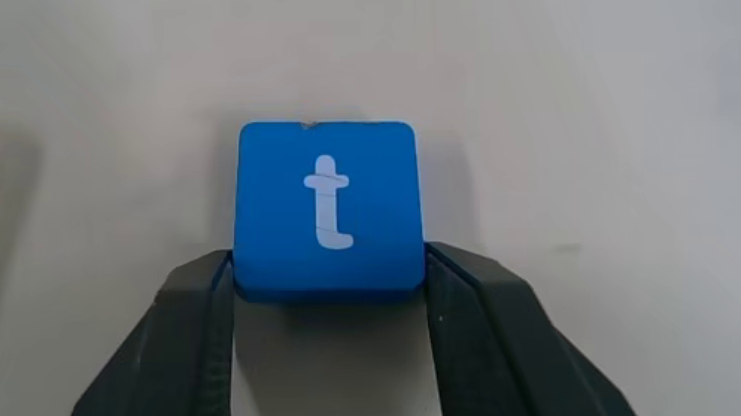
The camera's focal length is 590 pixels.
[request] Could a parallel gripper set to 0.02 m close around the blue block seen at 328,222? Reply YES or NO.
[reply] NO
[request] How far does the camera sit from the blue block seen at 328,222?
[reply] The blue block seen at 328,222 appears at a camera distance of 9.7 cm.
